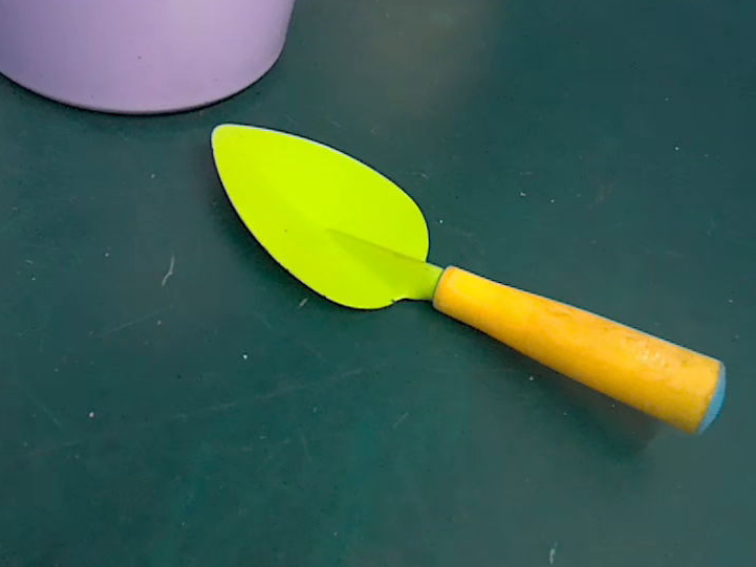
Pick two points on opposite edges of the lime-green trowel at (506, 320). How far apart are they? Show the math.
True span ≈ 19.0 cm
Opposite edges: (215, 158), (702, 429)
Span in the image = √((702 - 215)² + (429 - 158)²) = 557 px
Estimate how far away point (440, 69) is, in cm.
36.7
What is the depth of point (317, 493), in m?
0.212
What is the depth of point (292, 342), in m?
0.244
